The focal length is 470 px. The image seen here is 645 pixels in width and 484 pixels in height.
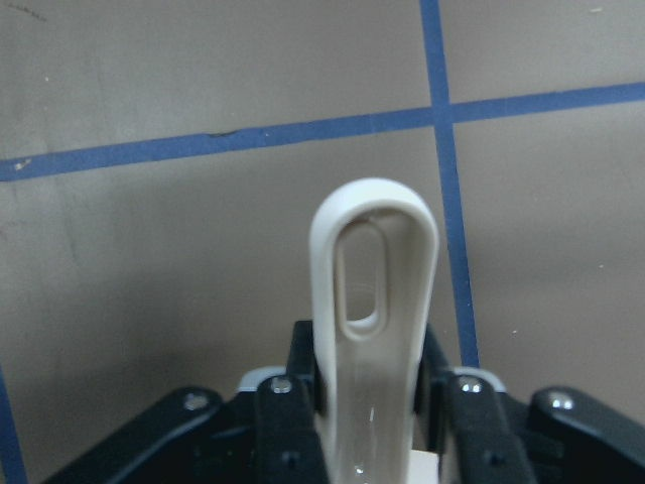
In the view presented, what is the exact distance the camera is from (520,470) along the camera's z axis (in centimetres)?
7.8

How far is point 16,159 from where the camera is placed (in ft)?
0.703

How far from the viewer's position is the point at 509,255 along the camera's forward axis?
244mm

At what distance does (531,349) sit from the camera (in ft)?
0.815

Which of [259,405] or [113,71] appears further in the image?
[113,71]

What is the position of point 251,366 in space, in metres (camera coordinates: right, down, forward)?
(-0.037, 0.062, 0.231)

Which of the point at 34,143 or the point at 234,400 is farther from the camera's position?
the point at 34,143

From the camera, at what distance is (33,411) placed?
0.221 m

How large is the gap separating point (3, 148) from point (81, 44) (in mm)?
60

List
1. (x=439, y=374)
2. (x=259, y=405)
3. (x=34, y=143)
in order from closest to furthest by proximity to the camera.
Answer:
1. (x=259, y=405)
2. (x=439, y=374)
3. (x=34, y=143)

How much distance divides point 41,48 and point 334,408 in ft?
0.679

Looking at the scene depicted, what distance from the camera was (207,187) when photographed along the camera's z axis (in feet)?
0.736

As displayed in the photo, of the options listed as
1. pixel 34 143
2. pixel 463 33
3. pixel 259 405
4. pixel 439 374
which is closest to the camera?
pixel 259 405

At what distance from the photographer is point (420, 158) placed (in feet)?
0.774

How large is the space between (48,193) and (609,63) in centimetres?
29.0

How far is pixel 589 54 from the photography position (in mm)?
245

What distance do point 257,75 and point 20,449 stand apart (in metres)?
0.212

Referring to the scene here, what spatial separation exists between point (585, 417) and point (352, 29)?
0.197 m

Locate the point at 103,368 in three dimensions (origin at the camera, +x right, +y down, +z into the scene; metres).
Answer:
(-0.107, 0.061, 0.223)

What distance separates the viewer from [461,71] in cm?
23.7

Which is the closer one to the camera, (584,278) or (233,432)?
(233,432)

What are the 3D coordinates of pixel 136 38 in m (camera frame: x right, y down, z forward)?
(-0.089, -0.095, 0.218)

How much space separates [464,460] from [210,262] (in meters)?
0.168
